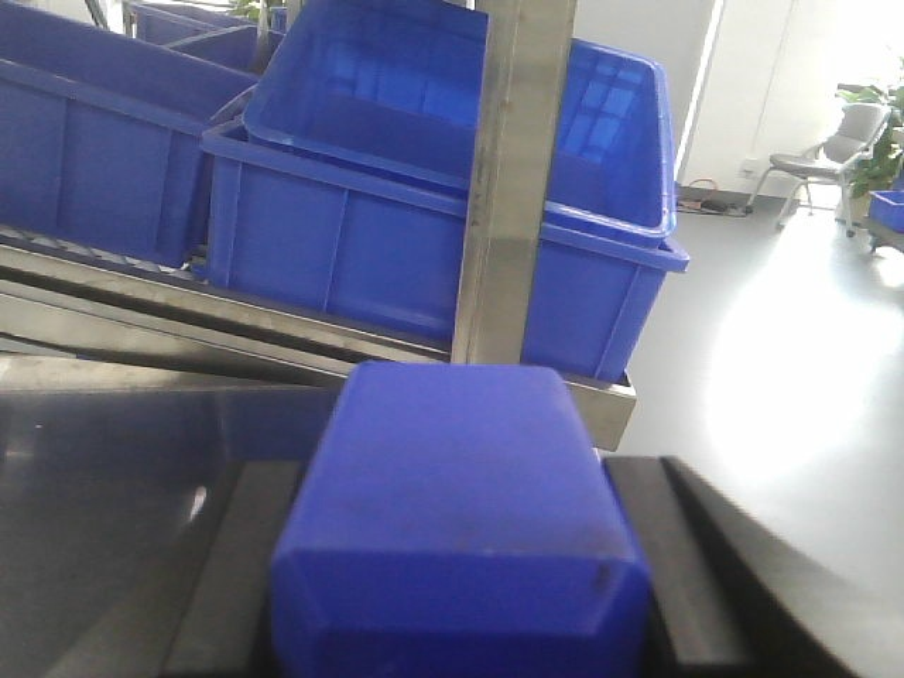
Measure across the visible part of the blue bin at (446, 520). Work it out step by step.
Physical size ~ 3.8 cm
Opposite edges: (288, 520), (625, 520)
Apparent size = 625 - 288 = 337 px
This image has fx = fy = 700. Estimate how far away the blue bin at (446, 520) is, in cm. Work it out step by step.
Distance = focal length * physical size / apparent size = 700 * 3.8 / 337 = 7.9 cm
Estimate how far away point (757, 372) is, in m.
2.528
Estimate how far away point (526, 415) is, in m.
0.104
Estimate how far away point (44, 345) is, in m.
0.649
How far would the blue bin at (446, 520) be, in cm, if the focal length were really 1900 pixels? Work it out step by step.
Distance = focal length * physical size / apparent size = 1900 * 3.8 / 337 = 21.4 cm
